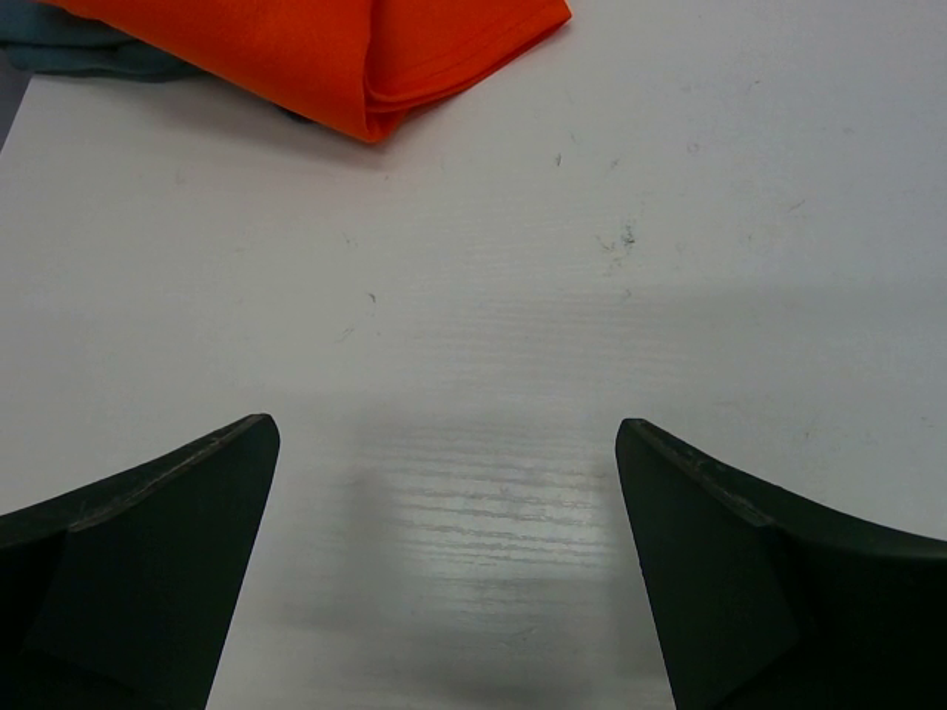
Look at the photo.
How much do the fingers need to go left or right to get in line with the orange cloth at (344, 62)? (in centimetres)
Just about 4 cm left.
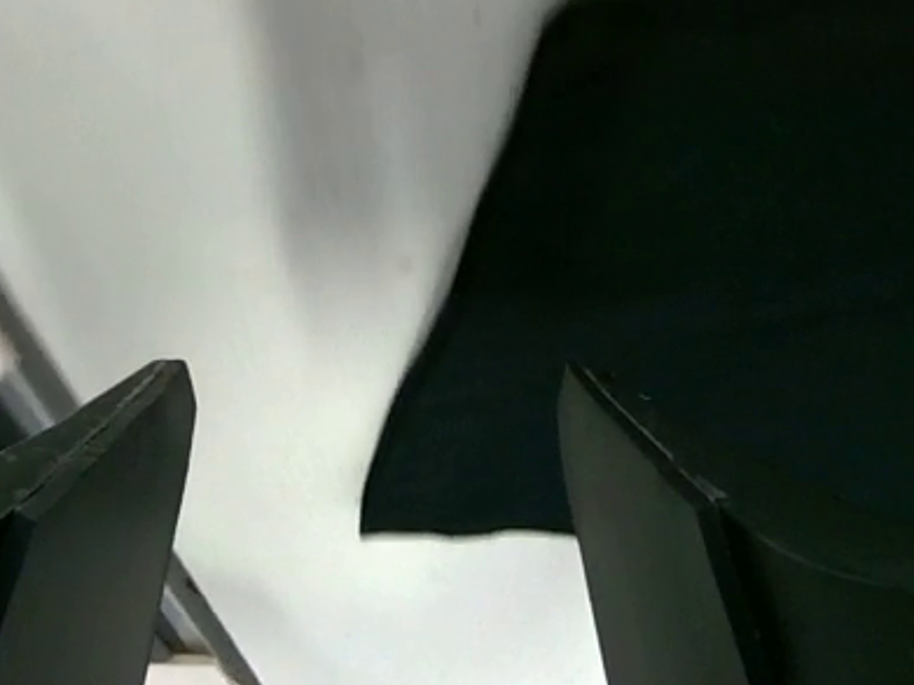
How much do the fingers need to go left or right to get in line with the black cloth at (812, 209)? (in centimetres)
Just about 8 cm right.
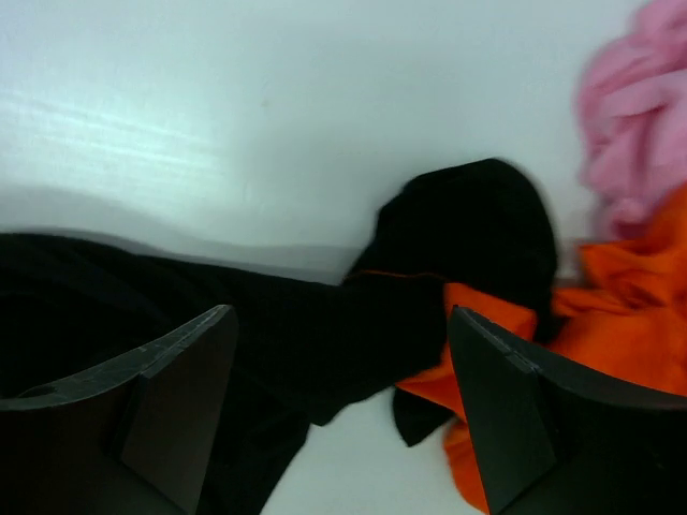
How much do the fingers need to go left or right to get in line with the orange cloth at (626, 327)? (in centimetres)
Just about 19 cm right.
